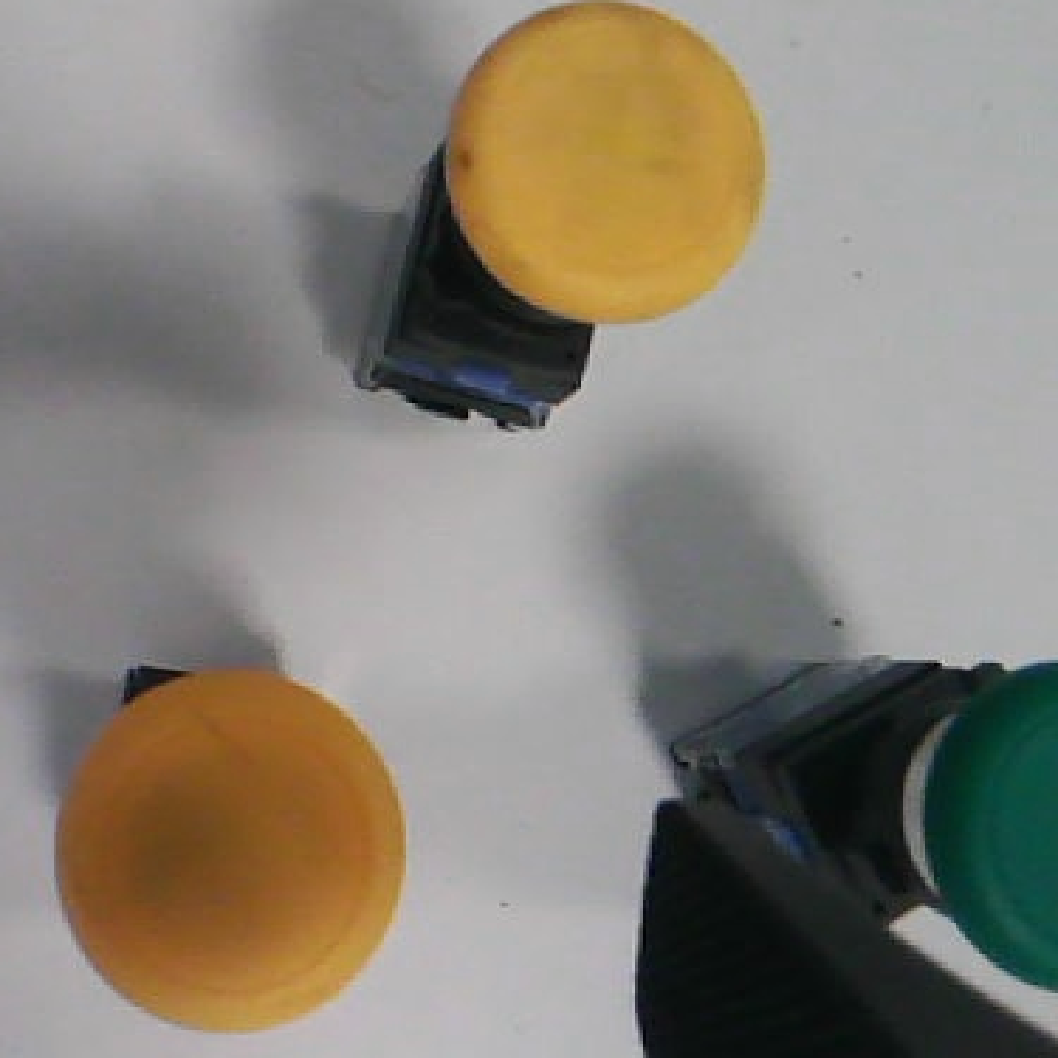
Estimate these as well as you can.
the orange-yellow button at column 605, row 153 aperture needed (inches) ... 1.5
